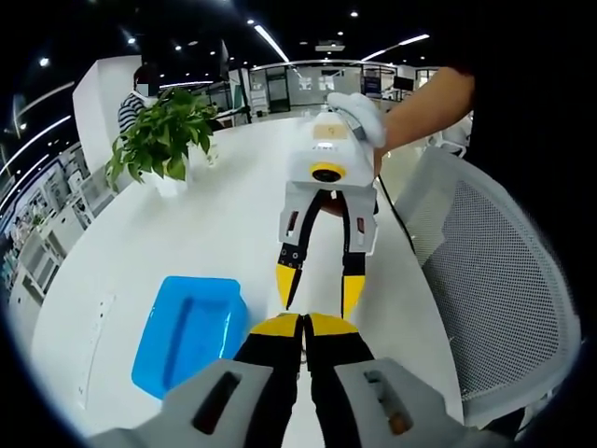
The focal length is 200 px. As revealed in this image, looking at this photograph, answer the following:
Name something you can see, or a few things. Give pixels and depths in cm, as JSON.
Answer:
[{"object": "blue container", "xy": [186, 332], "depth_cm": 20.8}]

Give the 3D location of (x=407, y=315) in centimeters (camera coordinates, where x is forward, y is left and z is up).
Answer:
(21.2, -13.7, -11.8)

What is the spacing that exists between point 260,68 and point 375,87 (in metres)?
3.412

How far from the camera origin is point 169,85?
3.136 metres

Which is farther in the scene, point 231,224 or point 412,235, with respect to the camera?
point 231,224

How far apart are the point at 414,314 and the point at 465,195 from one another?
20.1 cm

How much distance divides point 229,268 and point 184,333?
0.438ft

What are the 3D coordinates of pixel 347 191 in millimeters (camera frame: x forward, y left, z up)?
(187, -44, 32)

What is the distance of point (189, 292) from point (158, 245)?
212 millimetres

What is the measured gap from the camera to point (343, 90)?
481.2cm

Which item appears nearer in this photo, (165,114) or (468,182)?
(468,182)

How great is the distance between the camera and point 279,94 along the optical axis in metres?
5.041

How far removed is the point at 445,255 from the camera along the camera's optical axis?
25.6 cm

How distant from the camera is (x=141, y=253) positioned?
0.344 metres

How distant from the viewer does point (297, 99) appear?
5.145 meters

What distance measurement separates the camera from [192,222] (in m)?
0.417

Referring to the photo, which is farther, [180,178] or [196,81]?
[196,81]

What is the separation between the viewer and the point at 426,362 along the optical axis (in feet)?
0.508
